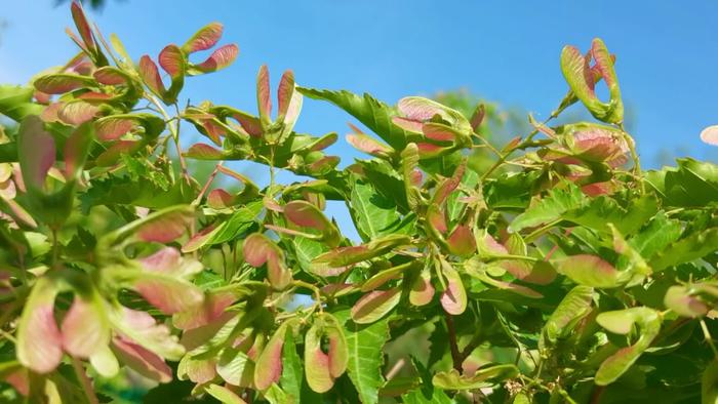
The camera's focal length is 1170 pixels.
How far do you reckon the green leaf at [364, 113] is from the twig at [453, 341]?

104 mm

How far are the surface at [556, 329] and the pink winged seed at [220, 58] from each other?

185 mm

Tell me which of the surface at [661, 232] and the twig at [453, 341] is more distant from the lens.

The twig at [453, 341]

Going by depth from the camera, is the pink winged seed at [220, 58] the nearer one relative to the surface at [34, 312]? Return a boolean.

False

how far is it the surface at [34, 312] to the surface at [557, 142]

216 mm

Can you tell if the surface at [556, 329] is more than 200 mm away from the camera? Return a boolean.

True

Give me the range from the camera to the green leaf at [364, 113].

499 mm

